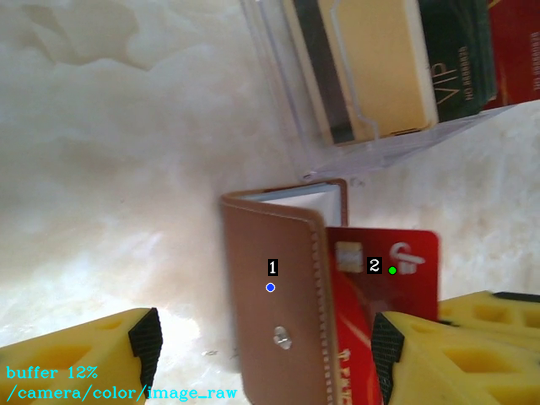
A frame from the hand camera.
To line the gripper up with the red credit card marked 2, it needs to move 4.0 centimeters right.
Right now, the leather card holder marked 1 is 4.3 centimeters from the gripper tips.
